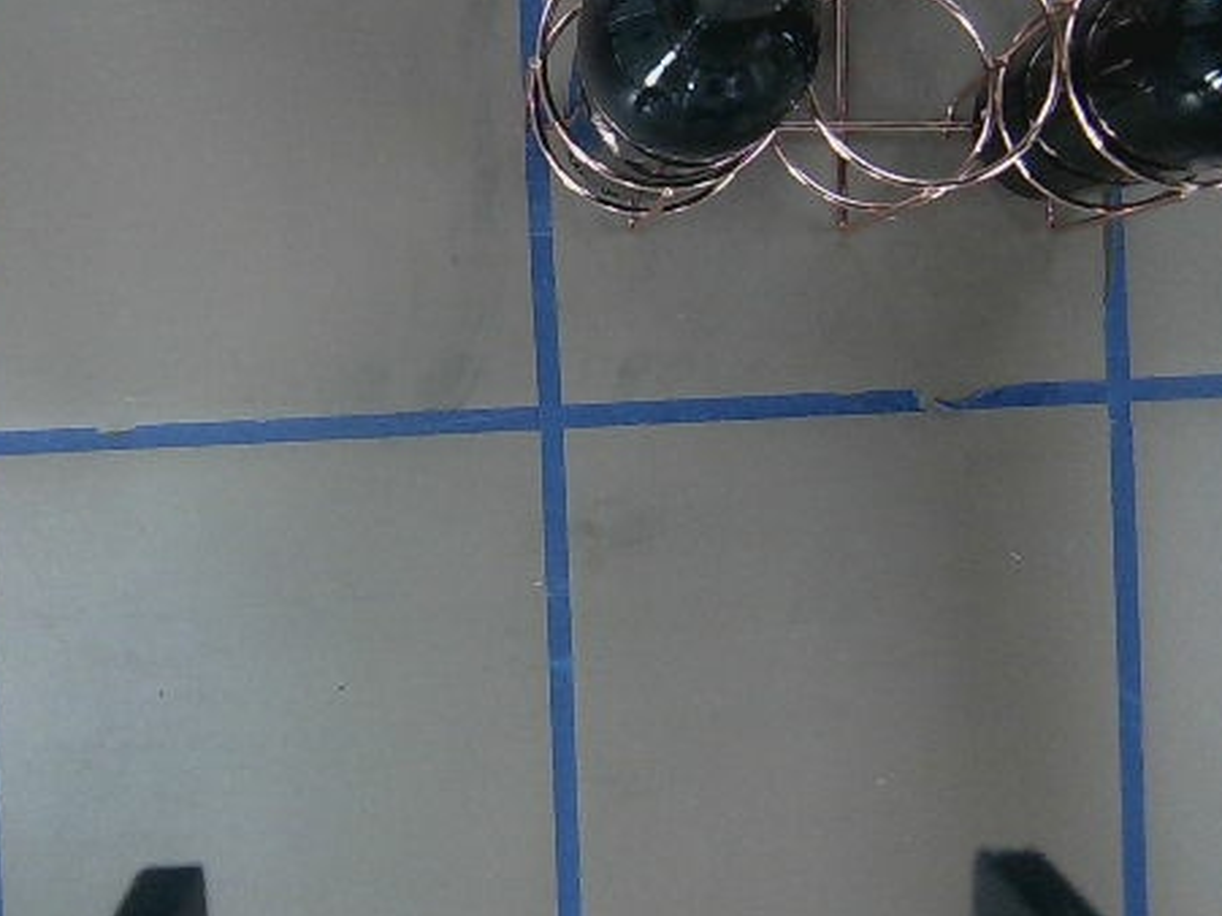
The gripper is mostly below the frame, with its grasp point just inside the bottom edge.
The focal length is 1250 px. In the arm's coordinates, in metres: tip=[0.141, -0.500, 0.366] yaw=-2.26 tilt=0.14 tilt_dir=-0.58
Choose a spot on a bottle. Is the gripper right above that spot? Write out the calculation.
Bottle: pixel (694, 55)
Spot straight below the gripper: (534, 598)
Offset right in the picture ~ 0.044 m
Offset up in the picture ~ 0.164 m
Picture right, in the arm's axes = (cos(yaw), sin(yaw)) = (cos(-2.26), sin(-2.26)) = (-0.636, -0.772)
Picture up, in the arm's axes = (-sin(yaw), cos(yaw)) = (0.772, -0.636)
Move = offset right * picture right + offset up * picture up = 0.044 * (-0.636, -0.772) + 0.164 * (0.772, -0.636) = (0.099, -0.138) m
Target = tip + move = (0.141, -0.500) + (0.099, -0.138) = (0.240, -0.638) m
Distance to move = sqrt(0.099**2 + (-0.138)**2) = 0.170 m
Lined up (within 0.02 m)? 0.170 >= 0.02, so no
